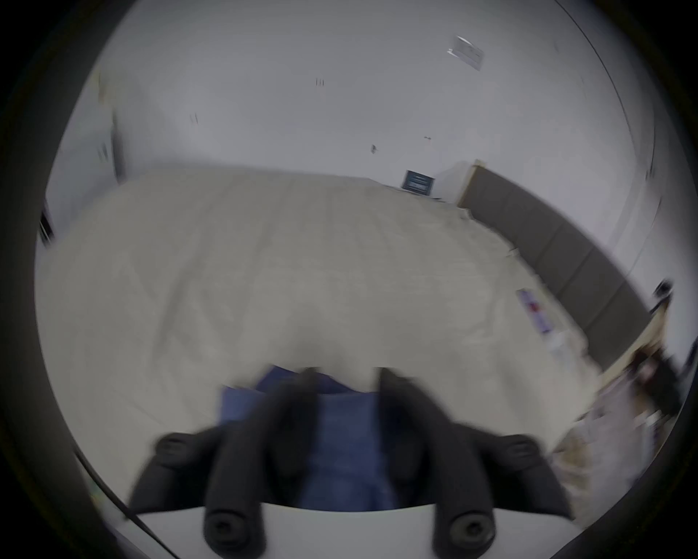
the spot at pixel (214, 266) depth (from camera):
32.6 cm
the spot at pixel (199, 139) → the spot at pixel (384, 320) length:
122.9 cm
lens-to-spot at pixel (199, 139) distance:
72.2 cm
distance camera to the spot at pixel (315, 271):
39.1 cm
